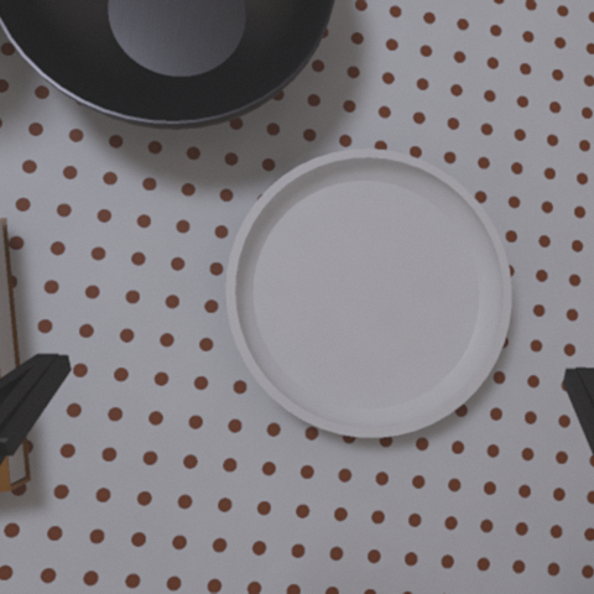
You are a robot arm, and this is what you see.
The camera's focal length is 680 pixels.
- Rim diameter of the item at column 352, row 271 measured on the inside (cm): 14.4
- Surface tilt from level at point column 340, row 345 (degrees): 0
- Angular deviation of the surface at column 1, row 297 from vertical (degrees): 0
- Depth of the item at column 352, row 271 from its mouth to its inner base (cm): 1.3
